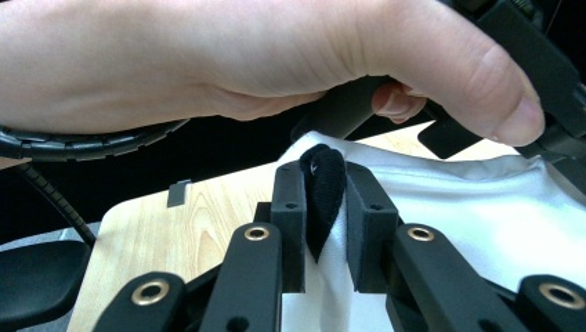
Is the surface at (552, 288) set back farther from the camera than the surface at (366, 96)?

nope

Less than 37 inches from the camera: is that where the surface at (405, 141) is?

yep

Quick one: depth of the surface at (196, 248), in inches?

12.3

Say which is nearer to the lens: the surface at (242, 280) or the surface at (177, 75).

surface at (242, 280)

